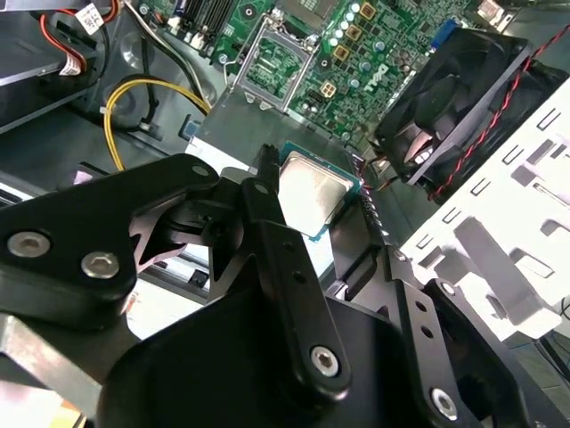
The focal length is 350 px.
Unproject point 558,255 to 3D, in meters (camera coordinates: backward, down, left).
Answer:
(-0.424, 0.053, -0.334)

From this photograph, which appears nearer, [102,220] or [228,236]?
[102,220]

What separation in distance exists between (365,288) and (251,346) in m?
0.060

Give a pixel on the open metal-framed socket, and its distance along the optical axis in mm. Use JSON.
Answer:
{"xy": [277, 72], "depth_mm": 308}

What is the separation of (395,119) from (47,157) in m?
0.279

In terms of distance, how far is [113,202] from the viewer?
0.266 ft

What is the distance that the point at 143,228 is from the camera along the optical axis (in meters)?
0.089

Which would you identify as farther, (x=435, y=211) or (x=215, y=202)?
(x=435, y=211)

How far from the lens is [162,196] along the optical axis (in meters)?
0.091

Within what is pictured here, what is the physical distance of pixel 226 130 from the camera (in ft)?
0.741

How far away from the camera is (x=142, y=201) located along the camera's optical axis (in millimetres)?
86

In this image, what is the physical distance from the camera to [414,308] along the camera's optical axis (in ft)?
0.300

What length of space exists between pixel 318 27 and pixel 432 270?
31.3 cm

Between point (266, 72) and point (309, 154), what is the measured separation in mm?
196

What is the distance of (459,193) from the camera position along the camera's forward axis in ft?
0.635

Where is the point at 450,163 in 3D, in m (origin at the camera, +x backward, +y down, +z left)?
(-0.199, -0.028, -0.094)

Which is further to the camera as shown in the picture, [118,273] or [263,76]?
[263,76]

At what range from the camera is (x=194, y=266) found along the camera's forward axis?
23.3cm
